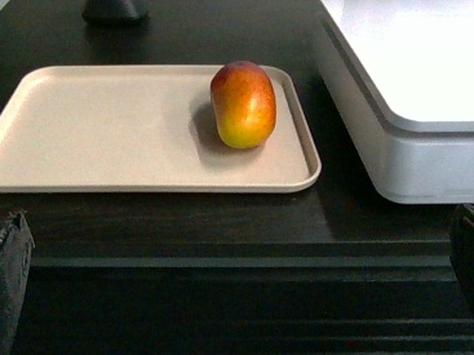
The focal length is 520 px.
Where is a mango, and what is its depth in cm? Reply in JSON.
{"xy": [243, 103], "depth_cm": 46.7}
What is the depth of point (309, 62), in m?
0.645
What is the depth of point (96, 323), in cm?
42.2
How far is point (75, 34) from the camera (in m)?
0.731
